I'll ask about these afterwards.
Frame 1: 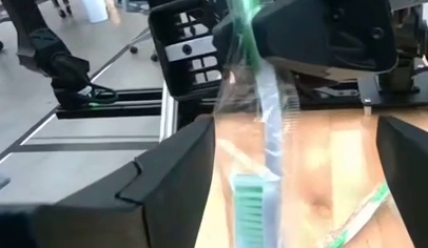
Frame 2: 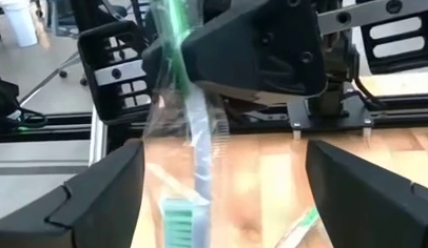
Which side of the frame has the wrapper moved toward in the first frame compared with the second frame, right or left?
Right.
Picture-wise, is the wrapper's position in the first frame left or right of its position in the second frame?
Right.
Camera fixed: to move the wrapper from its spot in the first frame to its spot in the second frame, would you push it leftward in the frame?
Yes.
